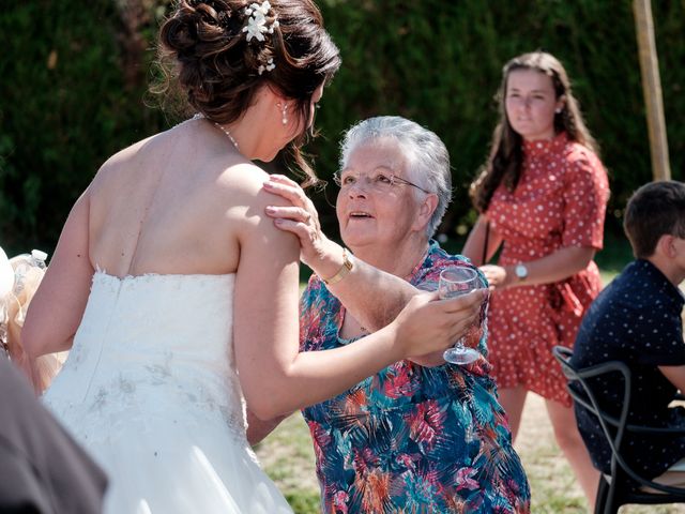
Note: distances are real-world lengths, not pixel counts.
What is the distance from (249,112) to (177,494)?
89cm

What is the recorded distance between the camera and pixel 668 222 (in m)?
4.30

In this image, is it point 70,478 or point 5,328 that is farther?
point 5,328

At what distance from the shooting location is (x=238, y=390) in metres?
2.58

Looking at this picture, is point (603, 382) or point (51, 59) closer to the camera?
point (603, 382)

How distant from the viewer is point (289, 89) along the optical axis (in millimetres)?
2564

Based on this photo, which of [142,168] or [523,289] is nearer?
[142,168]

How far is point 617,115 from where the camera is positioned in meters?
12.6

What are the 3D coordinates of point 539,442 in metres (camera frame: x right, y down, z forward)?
(1.15, 1.08, 6.41)

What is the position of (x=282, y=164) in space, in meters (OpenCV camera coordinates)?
(-0.71, -1.09, 12.88)

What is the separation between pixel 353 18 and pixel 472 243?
6.55m

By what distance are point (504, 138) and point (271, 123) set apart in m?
3.35

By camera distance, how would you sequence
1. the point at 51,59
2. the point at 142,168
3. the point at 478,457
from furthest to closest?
1. the point at 51,59
2. the point at 478,457
3. the point at 142,168

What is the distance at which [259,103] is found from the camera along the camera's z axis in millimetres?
2578

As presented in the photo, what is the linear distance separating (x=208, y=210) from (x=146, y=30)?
9659 mm

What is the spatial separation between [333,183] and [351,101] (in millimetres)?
1049

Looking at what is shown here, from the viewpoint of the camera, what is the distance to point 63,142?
11656 mm

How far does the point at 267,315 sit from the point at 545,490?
3.59m

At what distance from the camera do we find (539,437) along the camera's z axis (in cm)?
653

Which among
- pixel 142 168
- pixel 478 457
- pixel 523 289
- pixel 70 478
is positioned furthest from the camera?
pixel 523 289

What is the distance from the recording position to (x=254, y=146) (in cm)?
264

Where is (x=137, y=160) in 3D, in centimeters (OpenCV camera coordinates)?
(-48, -23, 259)

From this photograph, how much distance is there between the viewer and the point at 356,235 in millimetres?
3459
